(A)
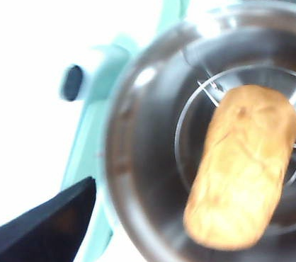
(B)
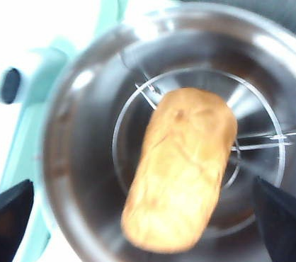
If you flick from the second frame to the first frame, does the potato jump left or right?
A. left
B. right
B. right

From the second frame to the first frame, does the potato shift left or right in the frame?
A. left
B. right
B. right

